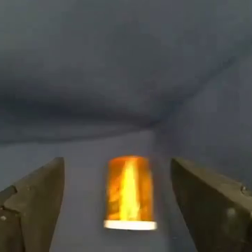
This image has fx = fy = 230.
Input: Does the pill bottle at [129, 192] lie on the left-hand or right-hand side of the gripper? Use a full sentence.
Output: In this image, the pill bottle at [129, 192] sits on the gripper's right.
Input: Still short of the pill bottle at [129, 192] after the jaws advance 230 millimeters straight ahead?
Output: No
